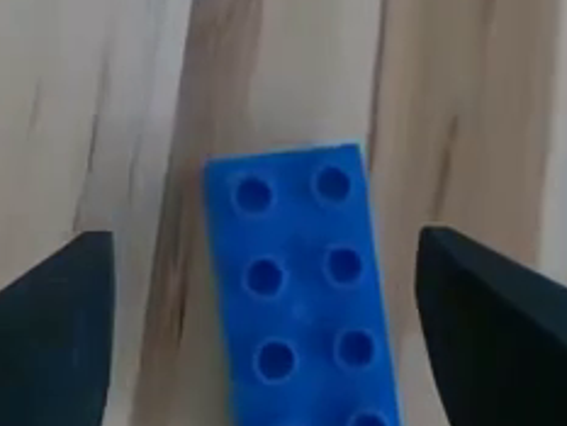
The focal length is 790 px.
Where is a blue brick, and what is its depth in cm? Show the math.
Position in the image: (305, 312)
Edges: (219, 326), (383, 302)
Apparent size = √((383 − 219)² + (326 − 302)²) = 166 px
True size ≈ 3.3 cm
Distance = focal length × true size / apparent size = 790 × 3.3 / 166 = 15.7 cm
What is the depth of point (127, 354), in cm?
17.5
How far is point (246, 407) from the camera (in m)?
0.16
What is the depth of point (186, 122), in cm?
18.3
